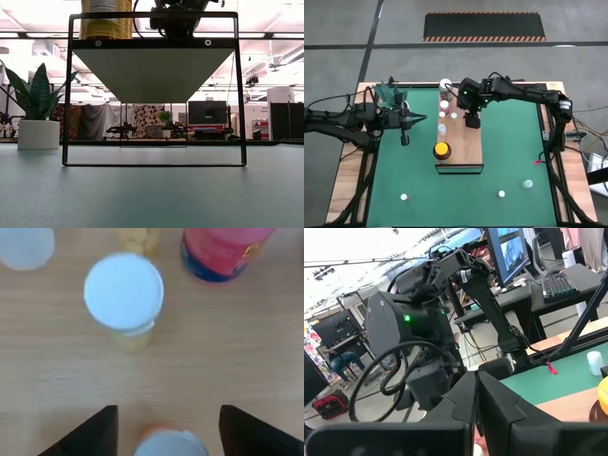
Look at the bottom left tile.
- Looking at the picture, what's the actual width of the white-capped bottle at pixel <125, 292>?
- 1.0 inches
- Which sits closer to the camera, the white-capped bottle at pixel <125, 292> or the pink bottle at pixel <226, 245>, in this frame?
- the white-capped bottle
